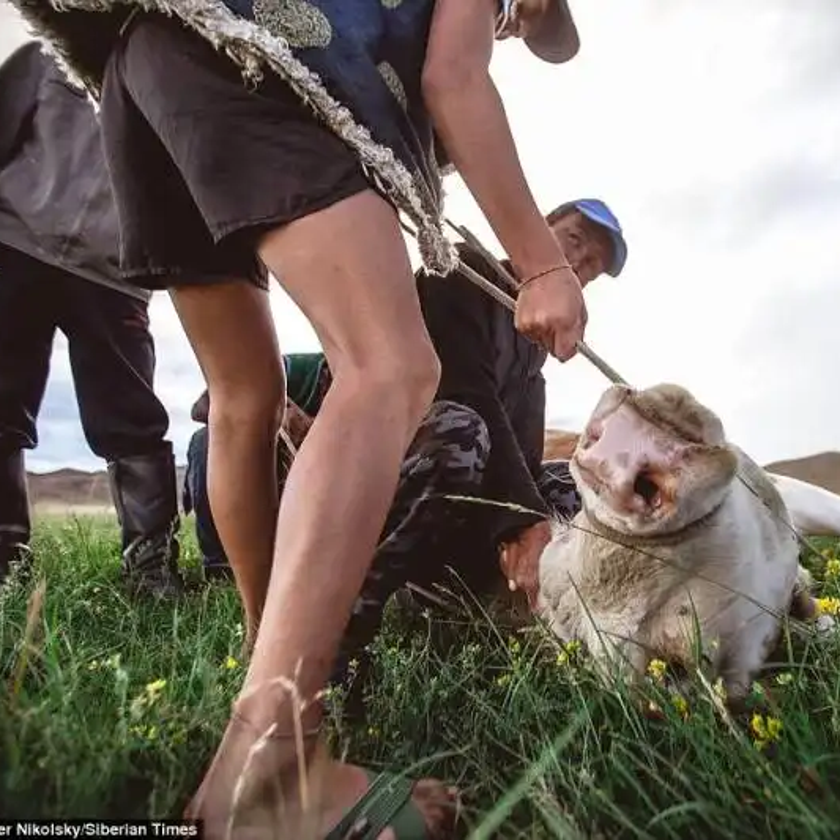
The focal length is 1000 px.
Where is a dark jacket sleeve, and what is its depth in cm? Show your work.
Position in the image: (481, 393)
Opposite edges: (440, 276), (519, 528)
Size in pixels = √((519 - 440)² + (528 - 276)²) = 264 px
Physical size ≈ 48.7 cm
Depth = focal length · physical size / size in pixels = 1000 · 48.7 / 264 = 184.5 cm
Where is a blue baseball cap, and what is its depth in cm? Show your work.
Position in the image: (607, 224)
Opposite edges: (582, 199), (626, 263)
Size in pixels = √((626 - 582)² + (263 - 199)²) = 78 px
Physical size ≈ 18.3 cm
Depth = focal length · physical size / size in pixels = 1000 · 18.3 / 78 = 234.6 cm
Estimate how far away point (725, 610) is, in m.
1.374
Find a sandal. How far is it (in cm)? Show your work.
Position in the image: (382, 812)
Opposite edges: (325, 836), (413, 802)
Size in pixels = √((413 - 325)² + (836 - 802)²) = 94 px
Physical size ≈ 9.6 cm
Depth = focal length · physical size / size in pixels = 1000 · 9.6 / 94 = 102.1 cm
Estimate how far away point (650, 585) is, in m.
1.391
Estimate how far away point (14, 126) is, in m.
2.148
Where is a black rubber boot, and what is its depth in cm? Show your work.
Position in the image: (148, 522)
Opposite edges: (141, 456), (156, 596)
Size in pixels = √((156 - 141)² + (596 - 456)²) = 141 px
Physical size ≈ 32.7 cm
Depth = focal length · physical size / size in pixels = 1000 · 32.7 / 141 = 231.9 cm
